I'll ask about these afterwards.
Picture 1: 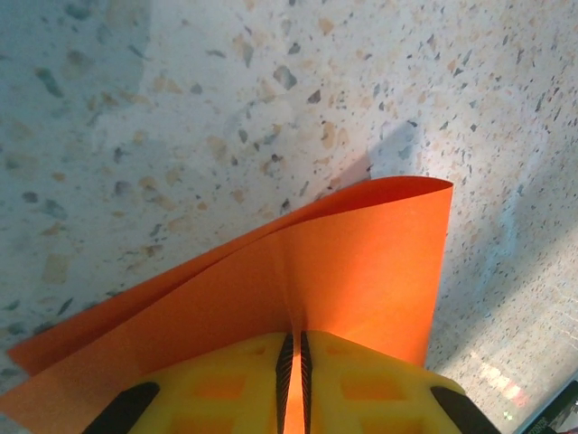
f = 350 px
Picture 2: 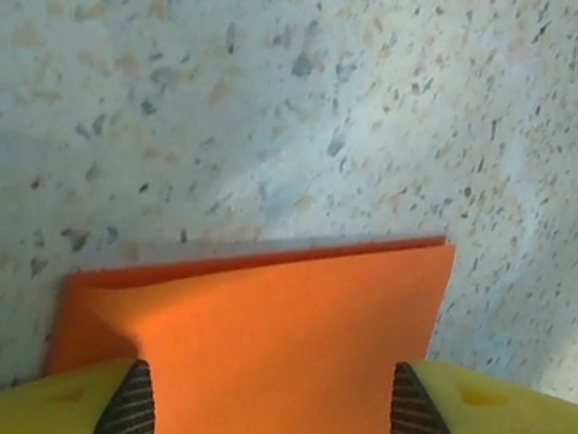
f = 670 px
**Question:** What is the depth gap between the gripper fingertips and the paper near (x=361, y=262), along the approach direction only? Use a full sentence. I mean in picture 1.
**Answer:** The forward offset of the paper near (x=361, y=262) from the gripper's fingertips along the gripper's pointing direction is 7 mm.

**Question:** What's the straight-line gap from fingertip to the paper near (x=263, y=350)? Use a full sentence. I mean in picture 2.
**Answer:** The separation between the fingertips and the paper near (x=263, y=350) measures 20 mm.

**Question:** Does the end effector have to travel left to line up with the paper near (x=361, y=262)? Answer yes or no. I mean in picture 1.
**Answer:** No.

